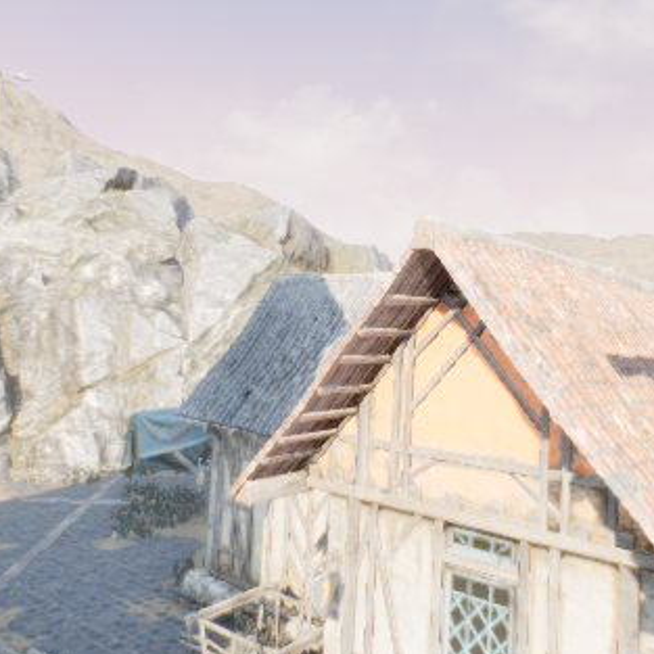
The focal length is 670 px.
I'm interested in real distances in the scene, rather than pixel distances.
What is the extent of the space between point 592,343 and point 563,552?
7.47ft

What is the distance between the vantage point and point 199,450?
18095mm

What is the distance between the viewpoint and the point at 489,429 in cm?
688

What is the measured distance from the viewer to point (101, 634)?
38.8 feet

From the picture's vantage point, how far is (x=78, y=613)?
12.6 meters

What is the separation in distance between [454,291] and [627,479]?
265cm

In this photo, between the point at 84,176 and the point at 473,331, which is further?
the point at 84,176

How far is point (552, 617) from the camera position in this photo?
6.56m

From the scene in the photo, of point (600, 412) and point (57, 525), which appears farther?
point (57, 525)

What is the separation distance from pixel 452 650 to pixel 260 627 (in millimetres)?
4849

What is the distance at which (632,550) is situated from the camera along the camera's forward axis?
5.88 meters

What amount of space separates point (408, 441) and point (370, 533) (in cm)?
134

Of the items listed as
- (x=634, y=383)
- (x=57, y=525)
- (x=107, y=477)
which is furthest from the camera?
(x=107, y=477)

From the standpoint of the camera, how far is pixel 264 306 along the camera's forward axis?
49.3ft

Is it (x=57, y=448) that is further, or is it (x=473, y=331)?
(x=57, y=448)

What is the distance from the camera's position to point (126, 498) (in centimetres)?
2064

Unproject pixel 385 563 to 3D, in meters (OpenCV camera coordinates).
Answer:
(0.70, 2.71, 7.93)

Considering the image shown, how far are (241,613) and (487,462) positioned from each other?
7.45m

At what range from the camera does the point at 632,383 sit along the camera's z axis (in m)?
7.49

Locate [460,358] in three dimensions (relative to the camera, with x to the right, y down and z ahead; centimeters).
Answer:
(145, 32, 712)

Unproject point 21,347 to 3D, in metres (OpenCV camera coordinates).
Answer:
(-16.50, 1.01, 37.54)

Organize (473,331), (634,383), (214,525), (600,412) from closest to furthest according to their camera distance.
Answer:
(600,412)
(473,331)
(634,383)
(214,525)

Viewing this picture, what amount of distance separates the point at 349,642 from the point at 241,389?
5.92 meters
